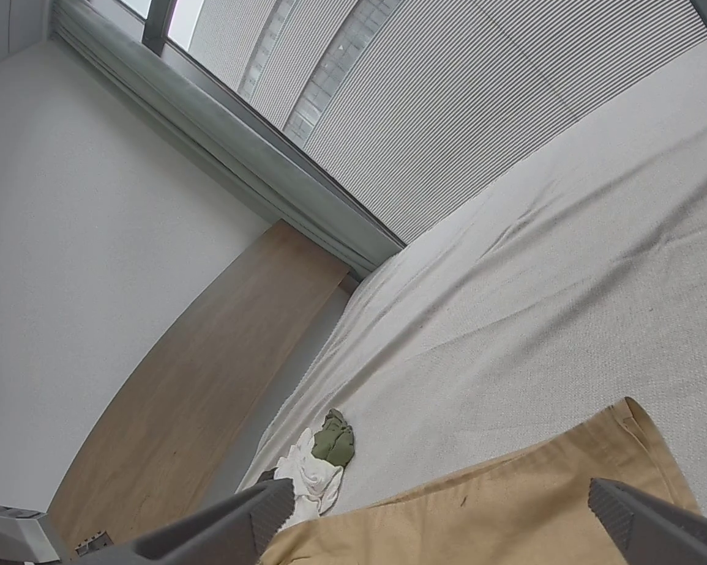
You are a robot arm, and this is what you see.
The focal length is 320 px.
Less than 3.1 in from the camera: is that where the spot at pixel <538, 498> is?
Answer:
No.
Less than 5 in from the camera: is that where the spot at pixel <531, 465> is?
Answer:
No.
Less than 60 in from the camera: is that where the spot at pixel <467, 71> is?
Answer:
Yes.
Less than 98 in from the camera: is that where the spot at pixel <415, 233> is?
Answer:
Yes.
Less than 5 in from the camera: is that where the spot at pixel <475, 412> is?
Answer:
No.
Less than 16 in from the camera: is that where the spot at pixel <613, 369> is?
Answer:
Yes.
